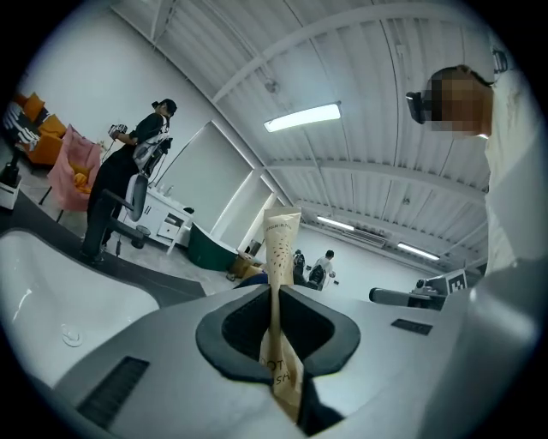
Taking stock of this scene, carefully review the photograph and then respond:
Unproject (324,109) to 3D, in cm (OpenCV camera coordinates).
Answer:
(55.5, -122.6, 111.8)

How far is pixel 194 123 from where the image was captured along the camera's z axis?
6.415ft

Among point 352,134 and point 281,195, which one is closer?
point 352,134

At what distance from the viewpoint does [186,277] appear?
5.193 feet

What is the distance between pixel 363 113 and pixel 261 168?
261.2 centimetres

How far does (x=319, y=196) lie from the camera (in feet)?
11.54

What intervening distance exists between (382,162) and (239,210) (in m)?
3.20

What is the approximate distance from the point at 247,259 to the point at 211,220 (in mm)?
1263

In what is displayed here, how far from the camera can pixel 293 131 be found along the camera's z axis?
201.5cm

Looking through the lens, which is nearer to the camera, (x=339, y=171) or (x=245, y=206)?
(x=339, y=171)

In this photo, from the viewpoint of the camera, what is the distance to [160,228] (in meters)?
1.61

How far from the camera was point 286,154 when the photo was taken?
2701 millimetres

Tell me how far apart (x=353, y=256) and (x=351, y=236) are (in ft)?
2.44

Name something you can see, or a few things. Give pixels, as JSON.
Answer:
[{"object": "tan toiletry tube", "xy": [279, 249]}]

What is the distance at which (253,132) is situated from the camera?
2.52m

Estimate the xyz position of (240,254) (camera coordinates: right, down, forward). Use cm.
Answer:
(-84.1, 83.5, 302.2)

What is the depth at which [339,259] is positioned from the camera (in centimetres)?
413.2

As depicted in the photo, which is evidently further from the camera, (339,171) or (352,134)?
(339,171)
